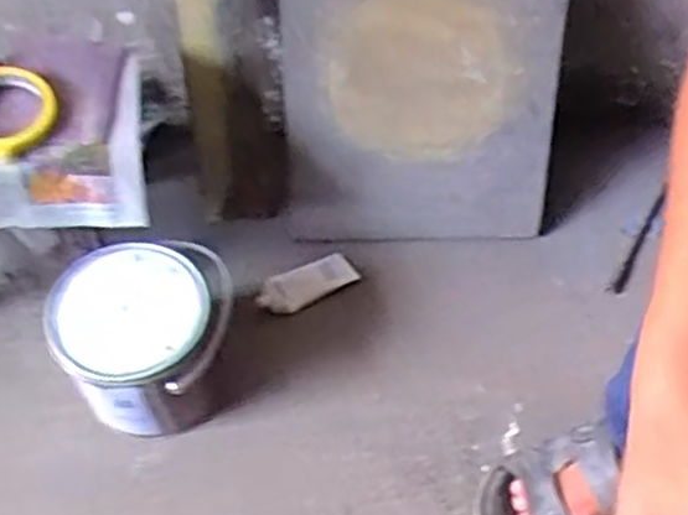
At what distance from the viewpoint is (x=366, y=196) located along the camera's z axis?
1013 mm

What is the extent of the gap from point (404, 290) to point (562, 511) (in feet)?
1.058

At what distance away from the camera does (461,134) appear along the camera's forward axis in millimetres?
986

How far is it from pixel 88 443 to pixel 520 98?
0.620 metres

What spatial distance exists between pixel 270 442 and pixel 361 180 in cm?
31.8

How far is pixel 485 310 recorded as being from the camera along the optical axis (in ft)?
3.380

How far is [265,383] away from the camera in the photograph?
977mm

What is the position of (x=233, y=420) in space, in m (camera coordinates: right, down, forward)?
(-0.121, 0.180, 0.943)

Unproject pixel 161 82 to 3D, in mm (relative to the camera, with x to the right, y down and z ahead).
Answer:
(-230, -222, 1086)

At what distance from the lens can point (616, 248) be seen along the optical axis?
3.627ft

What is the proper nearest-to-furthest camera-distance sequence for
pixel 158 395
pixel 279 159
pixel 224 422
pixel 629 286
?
1. pixel 158 395
2. pixel 224 422
3. pixel 629 286
4. pixel 279 159

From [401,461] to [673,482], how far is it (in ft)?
2.235

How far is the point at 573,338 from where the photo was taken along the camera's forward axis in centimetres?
100.7

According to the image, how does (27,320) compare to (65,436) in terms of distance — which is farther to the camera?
(27,320)

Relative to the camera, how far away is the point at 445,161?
3.290 feet

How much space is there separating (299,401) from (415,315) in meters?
0.179

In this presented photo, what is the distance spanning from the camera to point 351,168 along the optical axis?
39.04 inches

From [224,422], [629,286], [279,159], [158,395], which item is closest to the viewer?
[158,395]

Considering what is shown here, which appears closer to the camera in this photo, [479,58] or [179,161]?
[479,58]

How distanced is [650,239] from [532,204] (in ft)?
0.538

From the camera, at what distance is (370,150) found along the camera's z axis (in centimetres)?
98.2

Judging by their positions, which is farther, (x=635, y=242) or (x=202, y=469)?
(x=635, y=242)

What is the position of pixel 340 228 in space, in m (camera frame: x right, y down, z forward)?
(-0.004, -0.035, 1.027)
